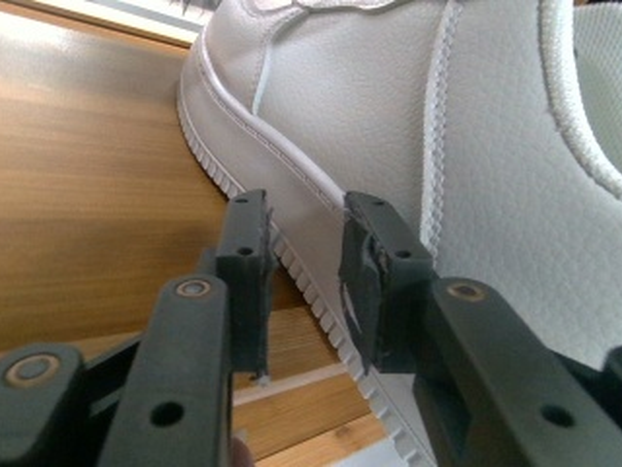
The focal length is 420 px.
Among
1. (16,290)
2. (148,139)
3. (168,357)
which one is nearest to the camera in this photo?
(168,357)

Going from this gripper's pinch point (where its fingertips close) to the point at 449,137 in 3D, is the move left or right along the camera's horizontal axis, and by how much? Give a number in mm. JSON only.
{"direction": "right", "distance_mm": 39}

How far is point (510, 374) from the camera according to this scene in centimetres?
5.7

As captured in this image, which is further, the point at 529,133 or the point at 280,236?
the point at 280,236

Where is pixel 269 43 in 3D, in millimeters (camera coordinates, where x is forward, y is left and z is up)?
(166, 17, 75)

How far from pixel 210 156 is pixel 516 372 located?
0.137 m

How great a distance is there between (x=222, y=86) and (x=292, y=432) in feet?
0.803

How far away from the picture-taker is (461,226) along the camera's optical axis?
0.362ft

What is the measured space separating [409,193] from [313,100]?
5.7 centimetres

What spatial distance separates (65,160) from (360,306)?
0.349 ft

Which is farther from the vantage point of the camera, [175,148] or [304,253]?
[175,148]

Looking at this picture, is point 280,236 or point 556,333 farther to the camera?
point 280,236

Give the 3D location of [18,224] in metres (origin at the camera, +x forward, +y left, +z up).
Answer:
(0.109, 0.080, 0.002)

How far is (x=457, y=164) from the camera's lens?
0.365ft

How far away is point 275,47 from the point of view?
16.8cm

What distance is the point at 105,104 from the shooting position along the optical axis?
0.165 metres

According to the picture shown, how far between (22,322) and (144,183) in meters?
0.064

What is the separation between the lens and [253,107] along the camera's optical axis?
0.531 ft

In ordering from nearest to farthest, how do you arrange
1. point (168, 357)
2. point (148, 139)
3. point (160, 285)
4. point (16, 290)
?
point (168, 357), point (16, 290), point (160, 285), point (148, 139)

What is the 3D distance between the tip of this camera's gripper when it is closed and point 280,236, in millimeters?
31

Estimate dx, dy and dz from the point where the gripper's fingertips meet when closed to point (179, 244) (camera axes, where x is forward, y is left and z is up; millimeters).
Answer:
(25, 39, -8)

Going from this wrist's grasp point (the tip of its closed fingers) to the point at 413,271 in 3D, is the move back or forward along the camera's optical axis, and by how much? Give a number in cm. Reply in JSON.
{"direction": "back", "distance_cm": 2.8}

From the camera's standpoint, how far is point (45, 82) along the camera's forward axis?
0.155m

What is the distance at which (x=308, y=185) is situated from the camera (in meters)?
0.130

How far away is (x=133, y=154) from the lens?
15.2 cm

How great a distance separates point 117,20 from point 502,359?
0.243 meters

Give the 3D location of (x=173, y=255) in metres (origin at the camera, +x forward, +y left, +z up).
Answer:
(0.127, 0.042, -0.007)
